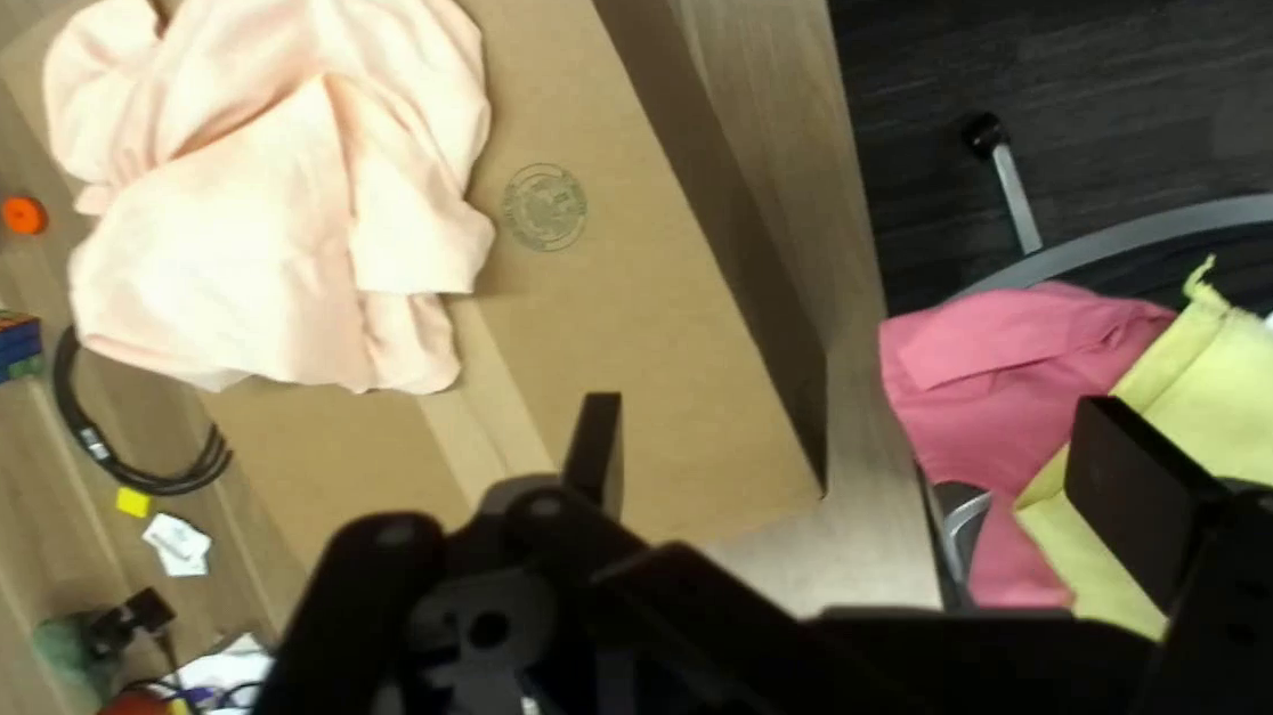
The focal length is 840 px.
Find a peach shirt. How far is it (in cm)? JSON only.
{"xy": [278, 189], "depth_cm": 43.8}
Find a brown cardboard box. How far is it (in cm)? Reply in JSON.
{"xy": [665, 293], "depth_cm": 48.6}
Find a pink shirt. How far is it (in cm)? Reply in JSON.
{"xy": [984, 384], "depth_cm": 42.5}
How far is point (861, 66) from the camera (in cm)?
136.2
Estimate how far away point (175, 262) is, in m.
0.44
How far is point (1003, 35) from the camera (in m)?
1.32
